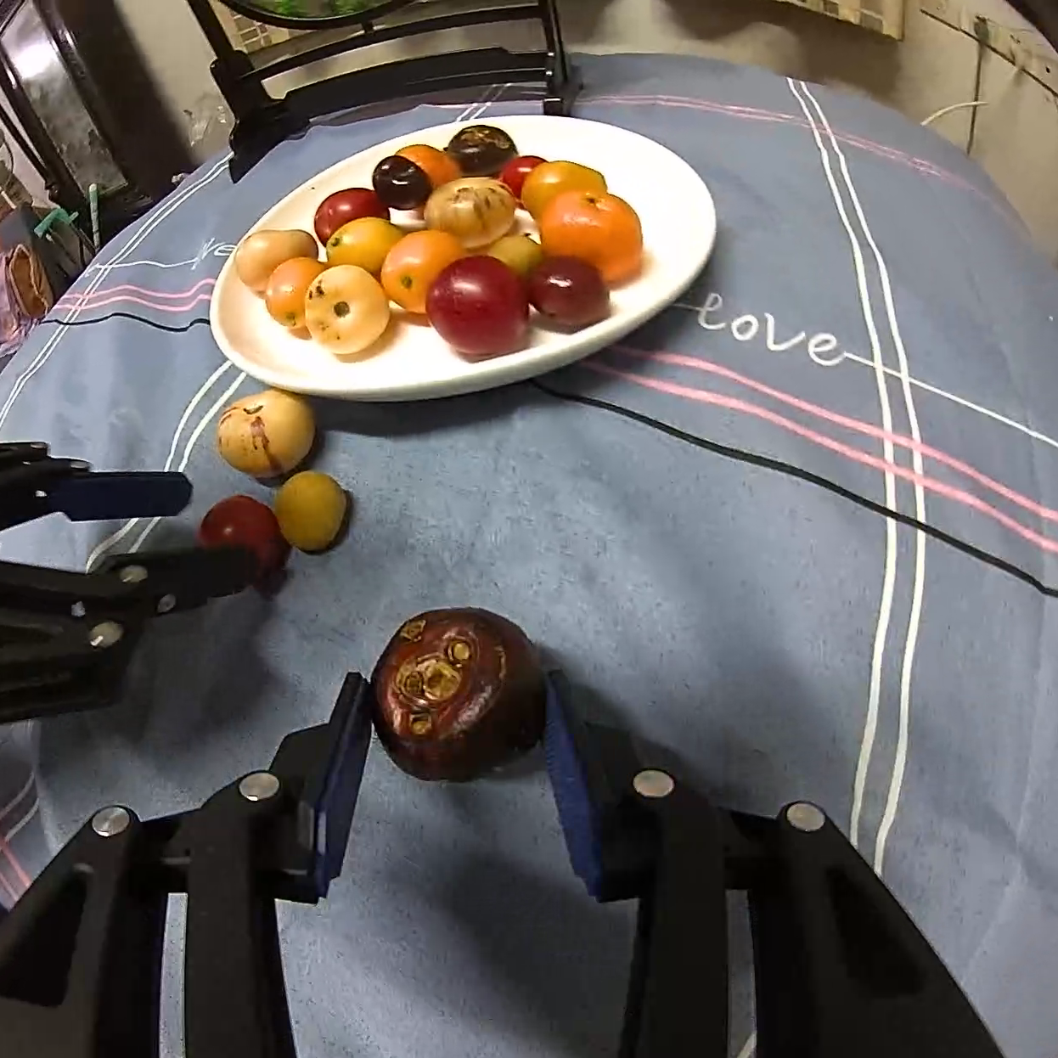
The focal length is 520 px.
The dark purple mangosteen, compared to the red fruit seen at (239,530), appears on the right side in the image.
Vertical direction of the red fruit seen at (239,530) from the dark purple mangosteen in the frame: up
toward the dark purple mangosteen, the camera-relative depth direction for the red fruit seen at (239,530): closer
